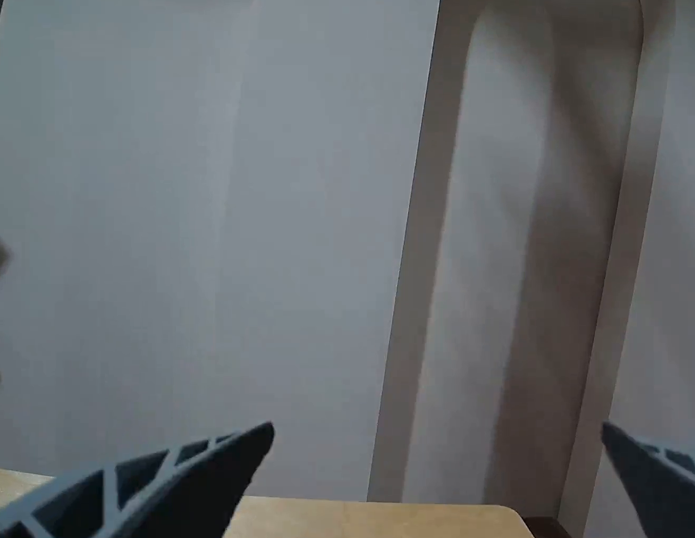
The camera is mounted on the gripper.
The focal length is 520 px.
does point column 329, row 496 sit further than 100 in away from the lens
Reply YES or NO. NO
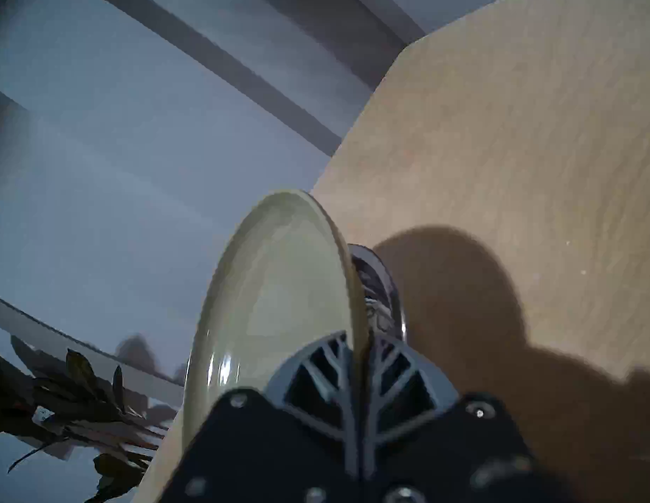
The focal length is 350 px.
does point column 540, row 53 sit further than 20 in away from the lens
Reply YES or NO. NO
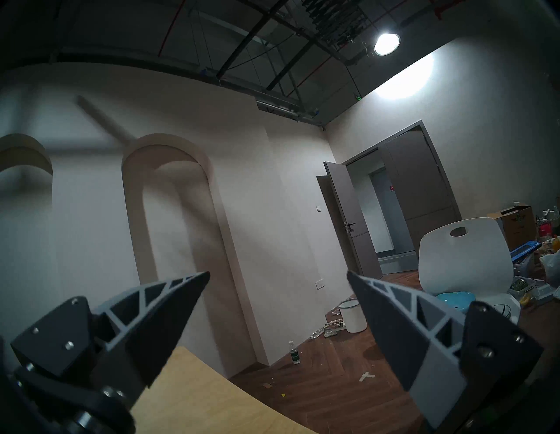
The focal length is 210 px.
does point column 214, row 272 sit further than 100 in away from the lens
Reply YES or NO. NO
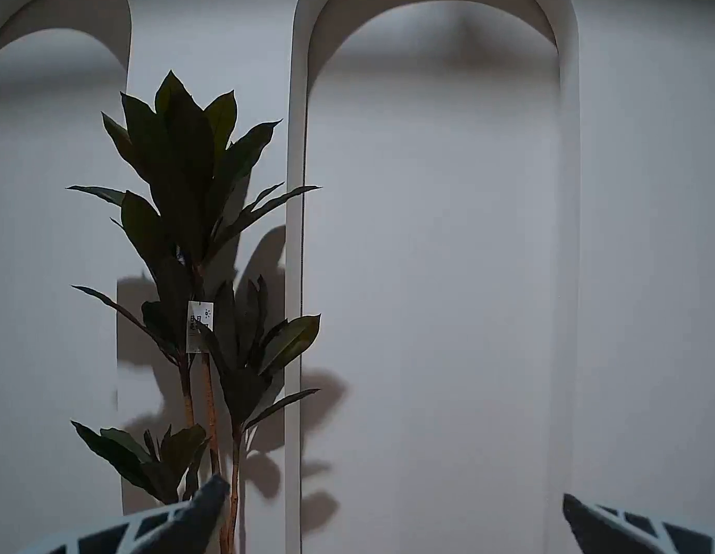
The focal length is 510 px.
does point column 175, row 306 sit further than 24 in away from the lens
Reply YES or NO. YES
